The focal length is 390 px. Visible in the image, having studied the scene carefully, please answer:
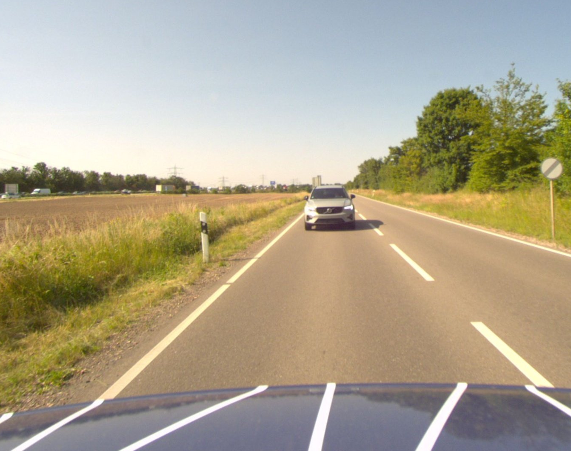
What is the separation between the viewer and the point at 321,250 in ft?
33.6

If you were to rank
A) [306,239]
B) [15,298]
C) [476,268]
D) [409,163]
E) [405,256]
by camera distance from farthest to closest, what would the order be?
[409,163]
[306,239]
[405,256]
[476,268]
[15,298]

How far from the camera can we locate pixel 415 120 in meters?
29.9

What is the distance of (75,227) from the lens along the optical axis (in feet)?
68.0

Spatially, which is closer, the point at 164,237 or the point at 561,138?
the point at 164,237

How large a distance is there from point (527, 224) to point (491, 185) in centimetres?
1101

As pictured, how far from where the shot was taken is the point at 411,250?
9.70 meters

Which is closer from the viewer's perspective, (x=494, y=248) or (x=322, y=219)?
(x=494, y=248)

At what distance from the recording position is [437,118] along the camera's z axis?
91.4 feet

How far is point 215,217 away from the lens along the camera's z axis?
18475 millimetres

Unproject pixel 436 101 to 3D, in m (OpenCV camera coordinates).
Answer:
(12.61, -10.20, 29.92)

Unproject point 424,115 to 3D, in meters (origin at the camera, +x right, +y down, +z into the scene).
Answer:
(11.44, -8.97, 29.66)

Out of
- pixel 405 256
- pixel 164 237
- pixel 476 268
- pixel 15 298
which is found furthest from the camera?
pixel 164 237

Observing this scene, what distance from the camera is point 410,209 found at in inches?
1007

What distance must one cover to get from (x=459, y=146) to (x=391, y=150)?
79.1 feet

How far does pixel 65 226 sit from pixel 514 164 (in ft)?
80.0

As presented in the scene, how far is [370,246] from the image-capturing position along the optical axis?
10622 millimetres

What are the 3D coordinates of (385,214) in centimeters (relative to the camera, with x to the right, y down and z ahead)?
(589, -67, 2185)

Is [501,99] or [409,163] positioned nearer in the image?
[501,99]

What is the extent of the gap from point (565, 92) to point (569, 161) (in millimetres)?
2870

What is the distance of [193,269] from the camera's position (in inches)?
335

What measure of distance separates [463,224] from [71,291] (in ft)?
46.6

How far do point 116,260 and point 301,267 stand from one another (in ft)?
12.5
